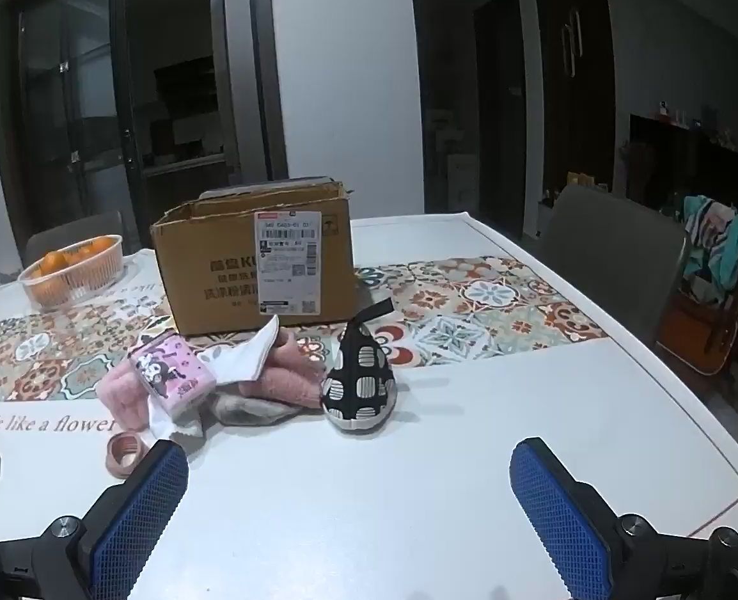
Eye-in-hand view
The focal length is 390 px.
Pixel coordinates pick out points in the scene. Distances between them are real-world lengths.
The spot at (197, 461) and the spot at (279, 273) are 22.7 centimeters apart.
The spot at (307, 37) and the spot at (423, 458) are 162.0 centimeters apart.
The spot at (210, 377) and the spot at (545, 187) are 272.3 centimeters apart.
